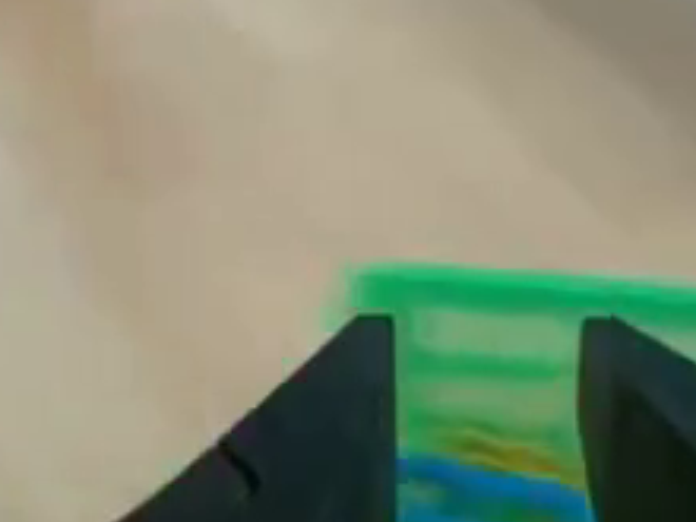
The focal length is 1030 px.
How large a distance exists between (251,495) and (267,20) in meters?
0.336

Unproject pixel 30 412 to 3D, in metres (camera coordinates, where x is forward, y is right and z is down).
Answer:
(0.297, -0.089, 0.042)

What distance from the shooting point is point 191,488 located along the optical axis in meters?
0.069

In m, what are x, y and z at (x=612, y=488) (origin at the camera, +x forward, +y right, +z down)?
(0.096, 0.025, 0.021)

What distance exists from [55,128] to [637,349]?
0.300 metres

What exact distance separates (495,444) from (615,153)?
4.67 inches

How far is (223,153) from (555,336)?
0.473 ft

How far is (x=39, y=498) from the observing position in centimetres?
28.2

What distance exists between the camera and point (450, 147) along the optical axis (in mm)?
344

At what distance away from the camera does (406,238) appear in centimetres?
32.3

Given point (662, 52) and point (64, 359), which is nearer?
point (64, 359)

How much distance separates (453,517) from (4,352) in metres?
0.143

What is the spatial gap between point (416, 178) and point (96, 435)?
0.127m

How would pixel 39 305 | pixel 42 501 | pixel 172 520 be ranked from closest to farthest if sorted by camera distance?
pixel 172 520 → pixel 42 501 → pixel 39 305

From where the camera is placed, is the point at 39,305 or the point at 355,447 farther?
the point at 39,305

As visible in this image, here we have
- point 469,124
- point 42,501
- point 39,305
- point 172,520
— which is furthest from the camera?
point 469,124

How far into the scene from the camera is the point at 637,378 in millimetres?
89

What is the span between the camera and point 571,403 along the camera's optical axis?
0.266 metres

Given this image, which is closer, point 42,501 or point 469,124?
point 42,501

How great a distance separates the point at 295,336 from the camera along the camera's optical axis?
30.6 centimetres

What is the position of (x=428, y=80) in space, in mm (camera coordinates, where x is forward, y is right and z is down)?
(363, 29, -64)

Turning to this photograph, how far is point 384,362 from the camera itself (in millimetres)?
91

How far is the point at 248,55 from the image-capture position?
0.376 metres
